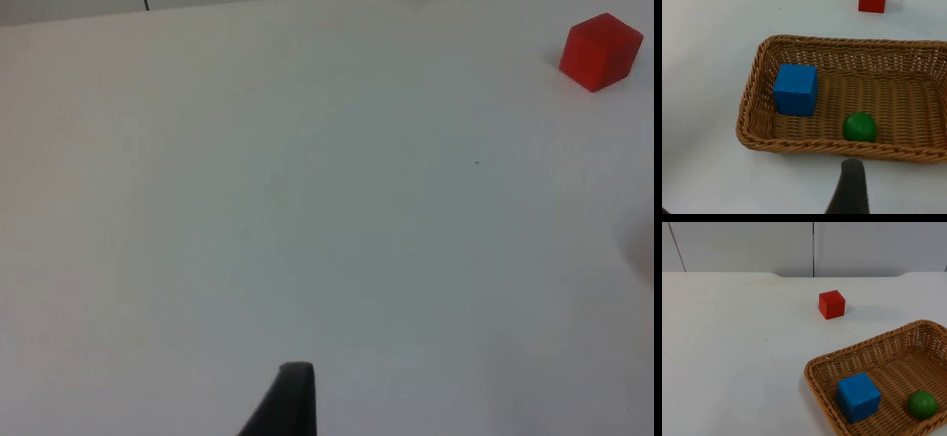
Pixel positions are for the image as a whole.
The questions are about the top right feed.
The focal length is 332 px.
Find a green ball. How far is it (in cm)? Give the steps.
Location: (859, 126)
Edges: (843, 125), (876, 127)
Size in pixels = √((876 − 843)² + (127 − 125)²) = 33 px
Actual size ≈ 4.1 cm
Distance from the camera = focal length × actual size / size in pixels = 332 × 4.1 / 33 = 41.2 cm
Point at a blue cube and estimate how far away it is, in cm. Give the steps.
Location: (796, 90)
Edges: (794, 115), (796, 65)
Size in pixels = √((796 − 794)² + (115 − 65)²) = 50 px
Actual size ≈ 6.9 cm
Distance from the camera = focal length × actual size / size in pixels = 332 × 6.9 / 50 = 45.8 cm
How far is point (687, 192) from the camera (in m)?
0.41
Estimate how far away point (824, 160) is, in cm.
43.6
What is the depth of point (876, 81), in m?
0.51
